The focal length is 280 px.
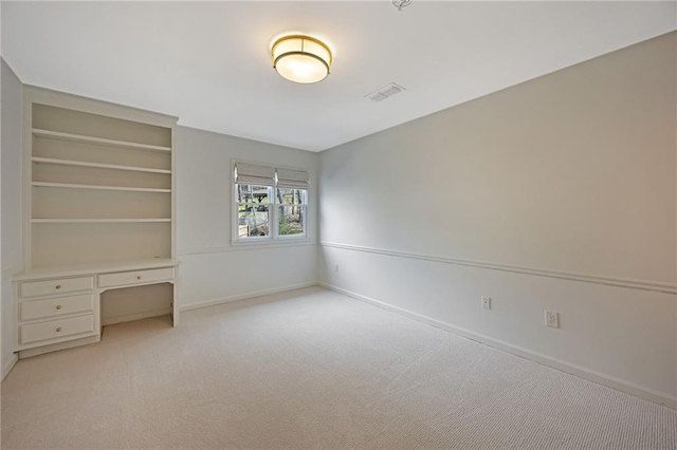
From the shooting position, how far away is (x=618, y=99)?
81.0 inches

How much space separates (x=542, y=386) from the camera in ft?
6.97

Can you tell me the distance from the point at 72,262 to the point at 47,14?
2.38m

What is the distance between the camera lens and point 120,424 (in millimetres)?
1715

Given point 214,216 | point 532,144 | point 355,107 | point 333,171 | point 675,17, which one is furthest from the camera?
point 333,171

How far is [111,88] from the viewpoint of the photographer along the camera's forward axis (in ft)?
8.75

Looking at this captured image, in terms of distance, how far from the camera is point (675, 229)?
185 cm

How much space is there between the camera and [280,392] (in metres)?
2.04

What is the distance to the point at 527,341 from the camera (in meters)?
2.54

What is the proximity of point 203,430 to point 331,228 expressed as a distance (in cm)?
345

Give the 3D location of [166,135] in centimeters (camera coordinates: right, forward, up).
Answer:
(-215, 352, 112)

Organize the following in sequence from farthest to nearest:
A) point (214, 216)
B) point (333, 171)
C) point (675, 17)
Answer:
1. point (333, 171)
2. point (214, 216)
3. point (675, 17)

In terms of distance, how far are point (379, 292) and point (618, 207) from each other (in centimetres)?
264

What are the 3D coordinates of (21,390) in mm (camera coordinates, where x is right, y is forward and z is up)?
(-2276, 2025, -1189)

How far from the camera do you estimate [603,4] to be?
163 cm

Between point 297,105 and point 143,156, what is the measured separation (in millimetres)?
2012

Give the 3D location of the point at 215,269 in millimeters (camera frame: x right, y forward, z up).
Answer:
(-1760, 4027, -642)

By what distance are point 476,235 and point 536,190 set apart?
67 cm

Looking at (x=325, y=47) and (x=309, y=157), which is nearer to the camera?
(x=325, y=47)

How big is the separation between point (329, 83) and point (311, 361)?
97.9 inches

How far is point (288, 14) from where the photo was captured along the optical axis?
171 cm

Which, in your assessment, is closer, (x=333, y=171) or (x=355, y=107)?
(x=355, y=107)
